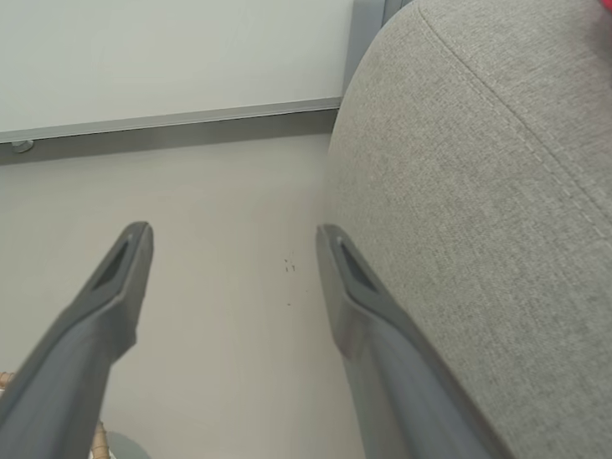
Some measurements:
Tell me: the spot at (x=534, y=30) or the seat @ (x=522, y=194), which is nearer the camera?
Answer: The nearer one is the seat @ (x=522, y=194).
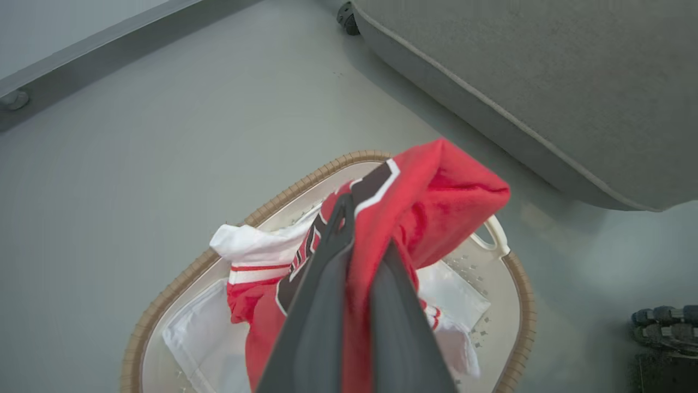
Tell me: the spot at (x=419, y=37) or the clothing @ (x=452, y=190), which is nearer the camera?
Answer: The nearer one is the clothing @ (x=452, y=190).
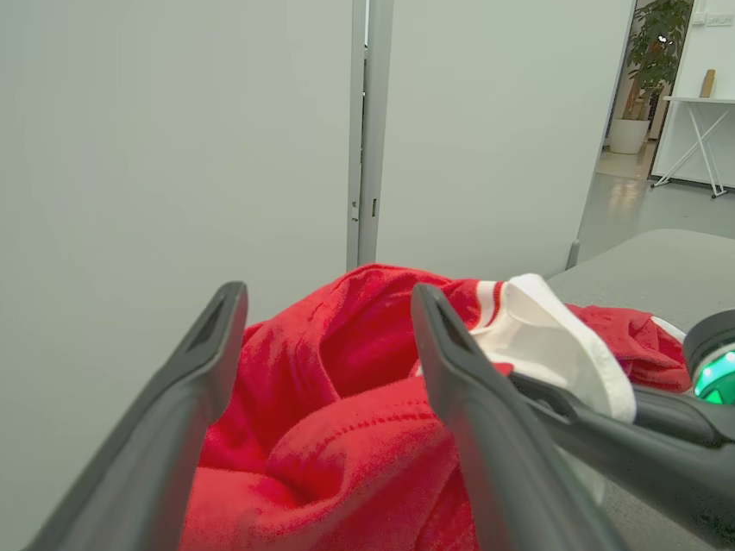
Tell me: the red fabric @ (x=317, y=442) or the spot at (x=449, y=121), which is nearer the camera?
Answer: The nearer one is the red fabric @ (x=317, y=442).
